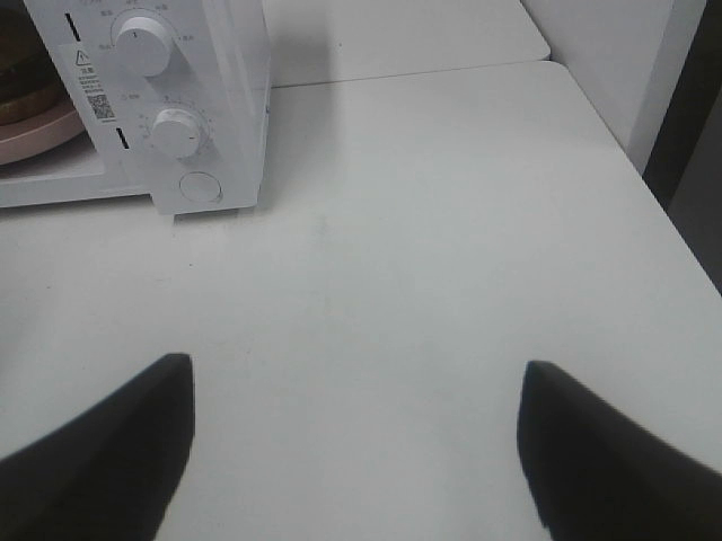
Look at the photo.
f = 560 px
[request] More than 1 meter between the camera and the microwave at x=227, y=113?
[reply] no
[request] Distance of point x=184, y=231 relative to the microwave at x=227, y=113 (metres)?
[reply] 0.136 meters
[request] Where along the depth axis is point x=112, y=173, counting from the camera (metres)?
[reply] 0.481 meters
[request] Identify the one closer to the camera: point x=184, y=231 or point x=336, y=511.
[reply] point x=336, y=511
[request] Can you tell how far point x=477, y=486 is from the camera (metres)?
[reply] 0.344 meters
[request] Give an estimate of the distance between point x=336, y=511 and point x=112, y=173. In metres, please.
[reply] 0.327 meters
[request] depth of point x=305, y=324
In metres, please.
[reply] 0.441 meters
[request] If I'm looking through this camera, how far away is point x=26, y=490 (metres)?
[reply] 0.067 meters
